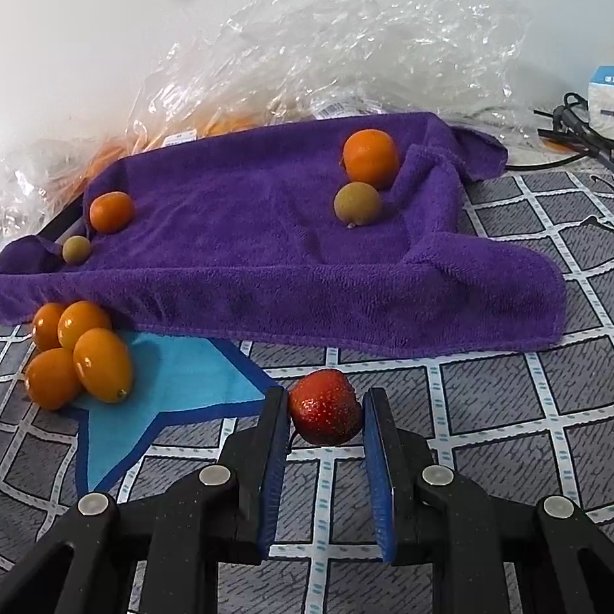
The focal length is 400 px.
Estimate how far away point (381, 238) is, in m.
0.223
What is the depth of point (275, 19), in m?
0.371
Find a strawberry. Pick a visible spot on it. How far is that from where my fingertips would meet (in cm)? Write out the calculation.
Where the fingertips would meet: pixel (328, 408), depth ≈ 12.9 cm
Strawberry: pixel (324, 407), depth ≈ 10.7 cm
Forward = object depth - fingertip depth = 10.7 - 12.9 = -2.2 cm
Right of the fingertips ≈ -0.1 cm
Down from the fingertips ≈ -0.7 cm
Straight-line distance = sqrt(forward^2 + right^2 + down^2) = sqrt((-2.2)^2 + (-0.1)^2 + (-0.7)^2) = 2.3 cm
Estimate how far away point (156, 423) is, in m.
0.164
